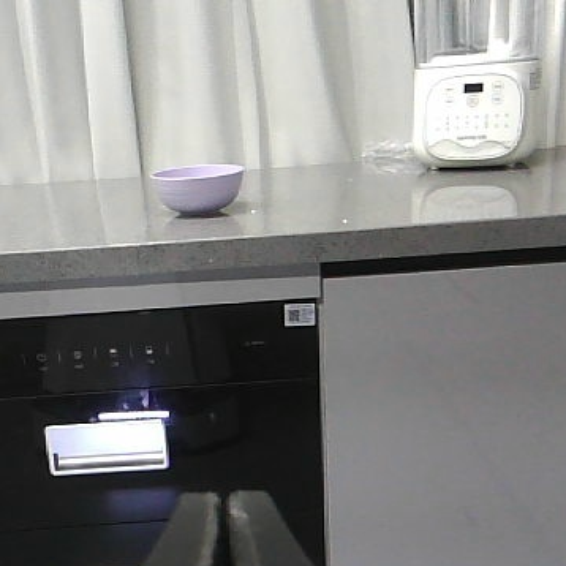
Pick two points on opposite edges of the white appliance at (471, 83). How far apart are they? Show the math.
Actual size ≈ 19.3 cm
Opposite edges: (415, 83), (539, 83)
Size in the image = 539 - 415 = 124 px
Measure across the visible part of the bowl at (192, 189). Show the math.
Actual size ≈ 11.1 cm
Opposite edges: (157, 189), (237, 189)
Size in the image = 237 - 157 = 80 px
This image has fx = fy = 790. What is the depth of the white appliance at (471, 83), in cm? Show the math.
Depth = focal length × actual size / size in the image = 790 × 19.3 / 124 = 123.0 cm
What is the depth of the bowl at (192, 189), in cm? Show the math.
Depth = focal length × actual size / size in the image = 790 × 11.1 / 80 = 109.6 cm
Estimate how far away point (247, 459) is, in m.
1.09
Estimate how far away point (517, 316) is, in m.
1.00
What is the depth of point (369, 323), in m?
1.01
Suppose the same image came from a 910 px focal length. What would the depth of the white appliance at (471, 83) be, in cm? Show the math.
Depth = focal length × actual size / size in the image = 910 × 19.3 / 124 = 141.6 cm
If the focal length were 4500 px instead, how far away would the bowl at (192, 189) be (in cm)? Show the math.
Depth = focal length × actual size / size in the image = 4500 × 11.1 / 80 = 624.4 cm
